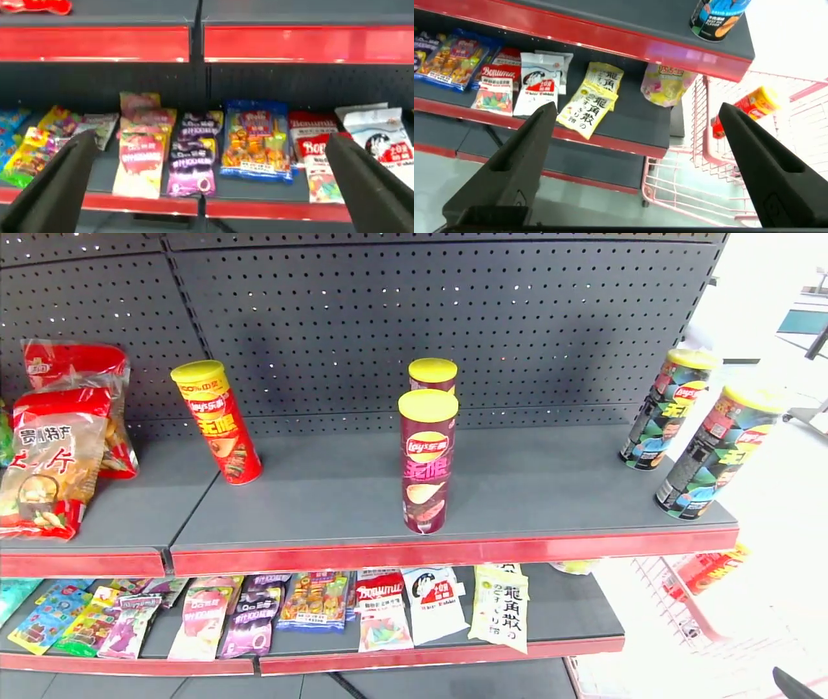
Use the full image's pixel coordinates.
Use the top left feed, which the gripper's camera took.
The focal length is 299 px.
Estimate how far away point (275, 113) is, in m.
0.757
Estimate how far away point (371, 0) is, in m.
0.350
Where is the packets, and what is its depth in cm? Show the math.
Location: (190, 151)
Edges: (171, 150), (217, 156)
Apparent size = sqrt((217 - 171)^2 + (156 - 150)^2) = 46 px
True size ≈ 11.3 cm
Distance from the camera = focal length * true size / apparent size = 299 * 11.3 / 46 = 73.5 cm
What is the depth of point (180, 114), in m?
0.811
